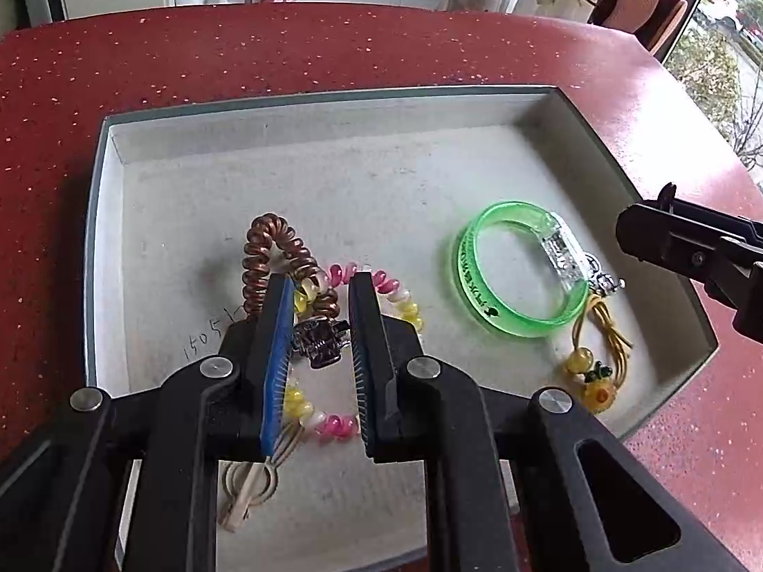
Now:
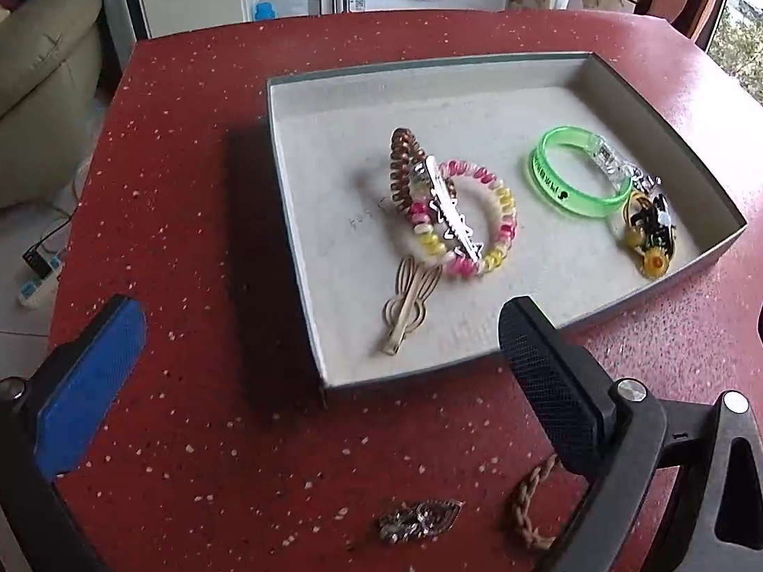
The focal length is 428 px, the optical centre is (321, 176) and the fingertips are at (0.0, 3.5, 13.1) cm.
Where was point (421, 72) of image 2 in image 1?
[322, 108]
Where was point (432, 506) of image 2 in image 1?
out of view
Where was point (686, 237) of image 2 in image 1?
[643, 355]
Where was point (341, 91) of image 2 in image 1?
[210, 130]
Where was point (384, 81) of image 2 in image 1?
[270, 119]
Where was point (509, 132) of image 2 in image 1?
[432, 197]
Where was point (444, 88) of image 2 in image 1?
[353, 127]
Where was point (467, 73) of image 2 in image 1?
[385, 109]
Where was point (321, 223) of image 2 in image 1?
[150, 338]
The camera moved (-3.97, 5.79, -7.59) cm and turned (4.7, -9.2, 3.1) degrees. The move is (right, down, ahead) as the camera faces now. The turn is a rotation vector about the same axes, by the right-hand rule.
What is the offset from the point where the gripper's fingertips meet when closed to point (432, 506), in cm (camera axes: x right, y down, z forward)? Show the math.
Same point in image 1: out of view, so can't triangulate
Depth by eye ≈ 13.0 cm
Right of the camera ≈ 4.5 cm
Down from the camera ≈ 13.3 cm
From the fingertips = (right, down, depth) − fingertips = (4.5, 13.3, 13.0) − (0.0, 3.5, 13.1) = (4.5, 9.8, -0.1) cm
If I closed now, would that point be between the fingertips? no
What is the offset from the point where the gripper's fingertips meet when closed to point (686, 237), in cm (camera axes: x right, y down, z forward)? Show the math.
Same point in image 1: (643, 355)
Lens distortion: too large to triangulate
Depth by eye ≈ 21.3 cm
Right of the camera ≈ 25.3 cm
Down from the camera ≈ 4.3 cm
From the fingertips = (right, down, depth) − fingertips = (25.3, 4.3, 21.3) − (0.0, 3.5, 13.1) = (25.3, 0.8, 8.2) cm
If I closed now, would that point be between the fingertips? no
